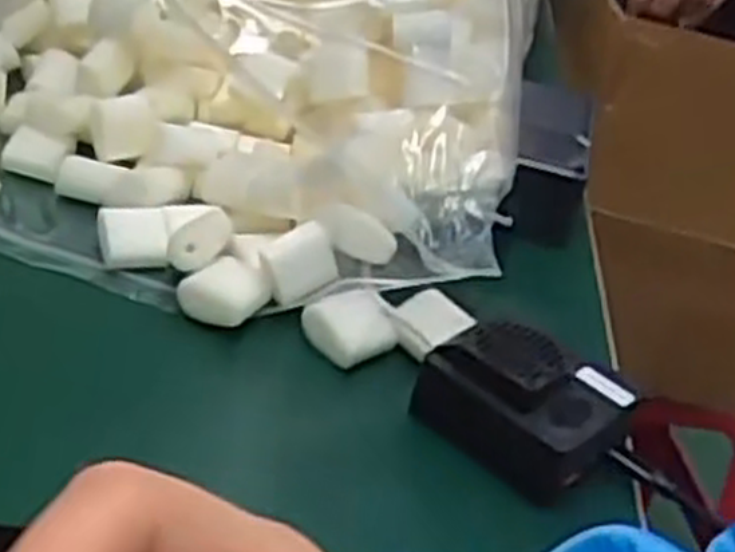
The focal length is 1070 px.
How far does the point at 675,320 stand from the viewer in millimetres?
927

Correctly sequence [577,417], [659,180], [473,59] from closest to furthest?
[577,417]
[473,59]
[659,180]

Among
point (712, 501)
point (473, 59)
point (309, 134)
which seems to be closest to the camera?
point (473, 59)

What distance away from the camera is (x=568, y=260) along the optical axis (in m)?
0.673

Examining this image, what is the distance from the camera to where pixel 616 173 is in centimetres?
86.4

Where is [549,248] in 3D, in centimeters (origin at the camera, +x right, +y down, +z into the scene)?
(10.7, -1.8, 67.1)

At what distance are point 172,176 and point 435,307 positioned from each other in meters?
0.166

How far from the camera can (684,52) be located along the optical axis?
2.727 ft

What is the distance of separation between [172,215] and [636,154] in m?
0.418

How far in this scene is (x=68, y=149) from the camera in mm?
618

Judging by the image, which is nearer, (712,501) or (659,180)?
(659,180)

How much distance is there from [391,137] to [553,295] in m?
0.159

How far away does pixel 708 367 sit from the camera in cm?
94.8

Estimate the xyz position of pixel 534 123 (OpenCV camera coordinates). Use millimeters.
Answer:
(106, -99, 712)

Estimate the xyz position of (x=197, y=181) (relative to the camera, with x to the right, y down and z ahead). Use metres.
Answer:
(-0.097, -0.054, 0.609)

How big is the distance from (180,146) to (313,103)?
8.8 cm

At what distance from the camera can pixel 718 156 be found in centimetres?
86.8

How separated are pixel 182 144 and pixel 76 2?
5.53 inches

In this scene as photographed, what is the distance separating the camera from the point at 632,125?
33.23 inches

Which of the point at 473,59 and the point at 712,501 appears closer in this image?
the point at 473,59

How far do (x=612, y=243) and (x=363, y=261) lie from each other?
1.299ft

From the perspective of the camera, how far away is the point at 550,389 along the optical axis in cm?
48.8

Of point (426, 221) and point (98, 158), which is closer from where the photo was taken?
point (426, 221)
